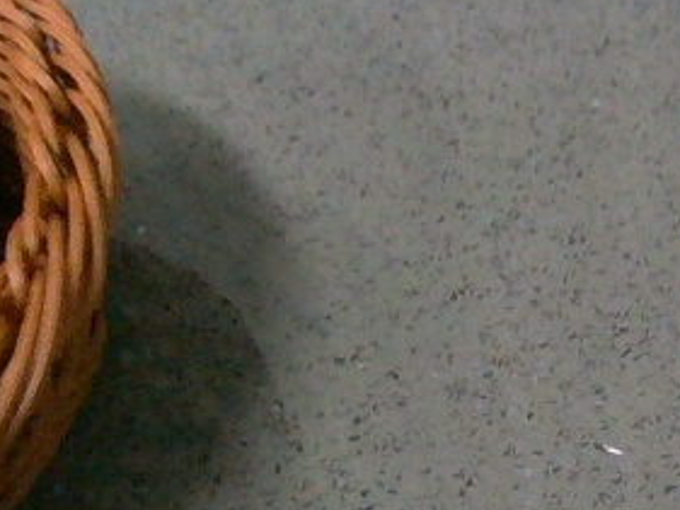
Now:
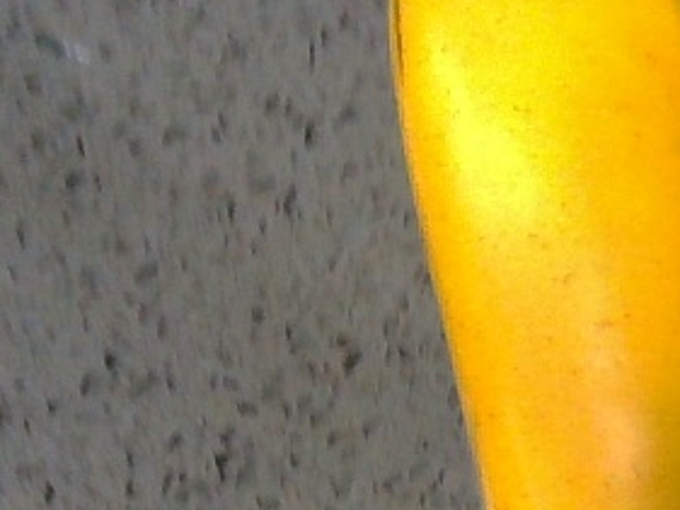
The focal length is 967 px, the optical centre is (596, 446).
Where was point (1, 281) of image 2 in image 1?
out of view
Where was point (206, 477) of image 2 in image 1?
out of view
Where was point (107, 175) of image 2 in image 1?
out of view
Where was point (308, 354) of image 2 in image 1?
out of view
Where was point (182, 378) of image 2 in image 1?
out of view
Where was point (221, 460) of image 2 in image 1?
out of view
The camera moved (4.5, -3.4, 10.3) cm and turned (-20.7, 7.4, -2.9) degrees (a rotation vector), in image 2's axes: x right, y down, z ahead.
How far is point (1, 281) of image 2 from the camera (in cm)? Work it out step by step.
Same point in image 1: out of view, so can't triangulate
Depth ~ 12.2 cm
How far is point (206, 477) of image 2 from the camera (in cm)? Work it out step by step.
Same point in image 1: out of view, so can't triangulate
Depth ~ 12.1 cm
